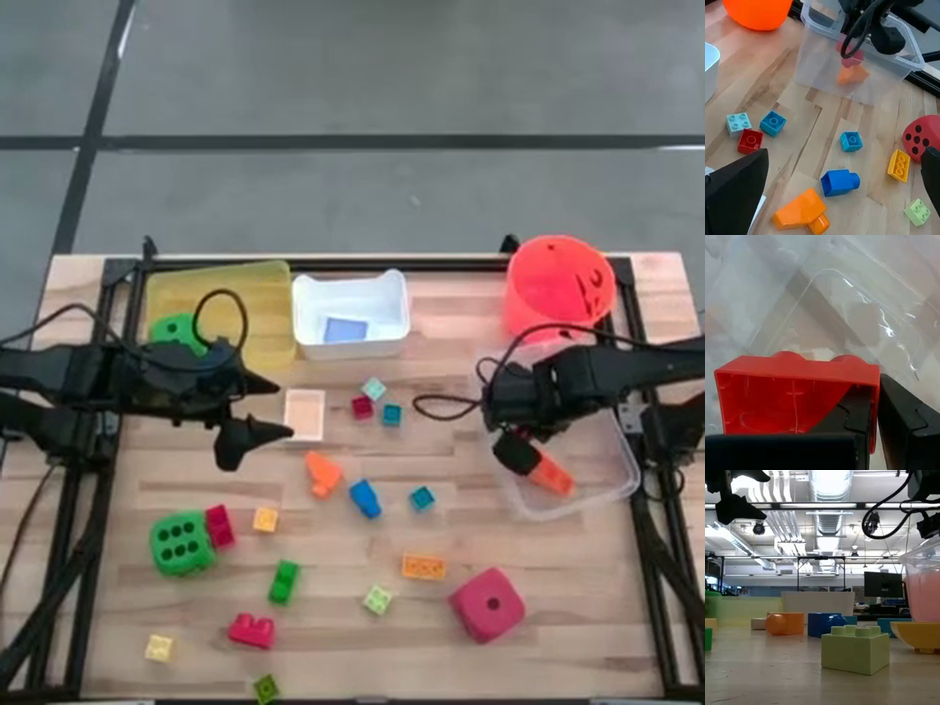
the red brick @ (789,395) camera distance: 10.0 cm.
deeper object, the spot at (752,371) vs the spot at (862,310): The spot at (862,310).
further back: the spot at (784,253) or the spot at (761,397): The spot at (784,253).
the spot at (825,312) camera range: 18.8 cm.
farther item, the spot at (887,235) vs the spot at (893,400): The spot at (887,235).
